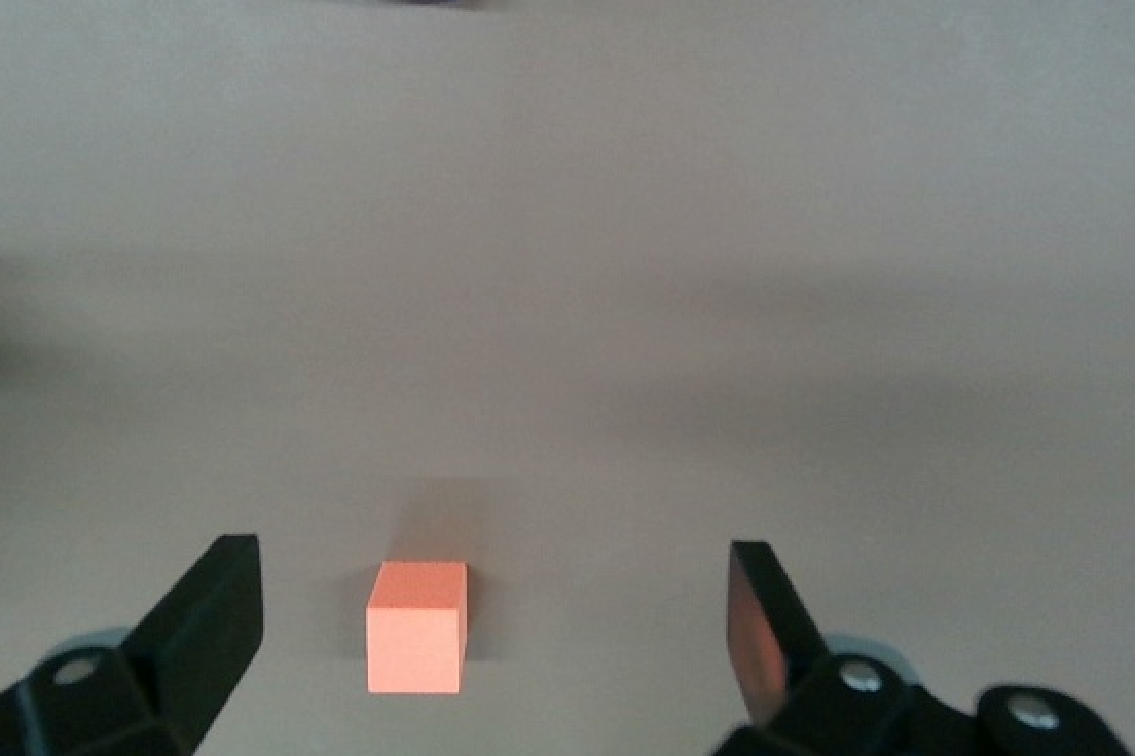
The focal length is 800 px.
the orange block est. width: 0.065 m
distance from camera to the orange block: 0.534 m
